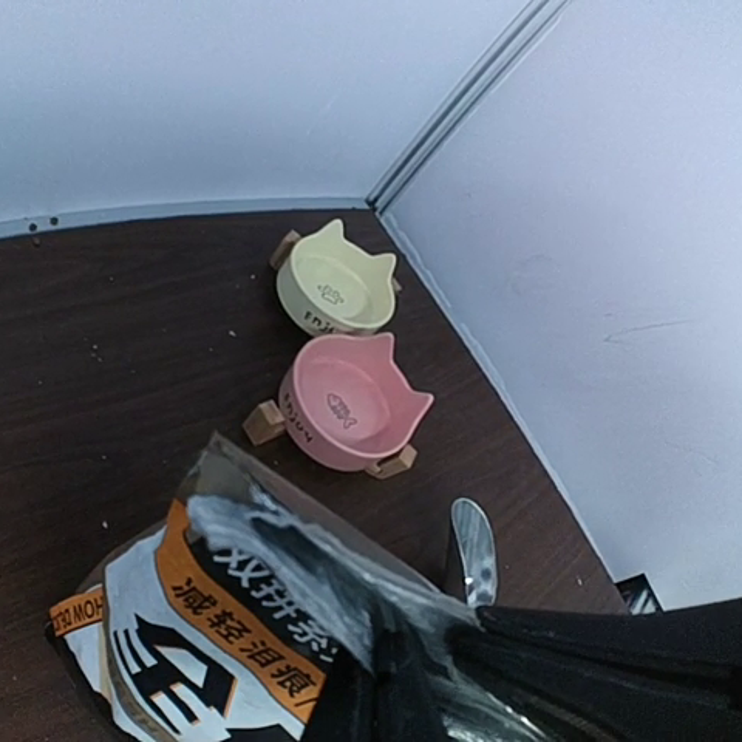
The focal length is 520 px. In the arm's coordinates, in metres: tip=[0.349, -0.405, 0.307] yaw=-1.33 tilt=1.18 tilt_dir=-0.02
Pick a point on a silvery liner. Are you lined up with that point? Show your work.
Silvery liner: at (325, 565)
Spot straight below the gripper: (310, 670)
Offset right in the image ~ -0.016 m (measured in the arm's xy plane; from this camera angle, the point appears right of the landing spot)
Offset up in the image ~ 0.014 m
Image right, in the arm's axes = (cos(yaw), sin(yaw)) = (cos(-1.33), sin(-1.33)) = (0.238, -0.971)
Image up, in the arm's axes = (-sin(yaw), cos(yaw)) = (0.971, 0.238)
Move = offset right * image right + offset up * image up = -0.016 * (0.238, -0.971) + 0.014 * (0.971, 0.238) = (0.010, 0.019) m
Goal = tip + move = (0.349, -0.405) + (0.010, 0.019) = (0.359, -0.386) m
Distance to move = sqrt(0.010**2 + 0.019**2) = 0.021 m
Lined up (within 0.02 m)? 0.021 >= 0.02, so no
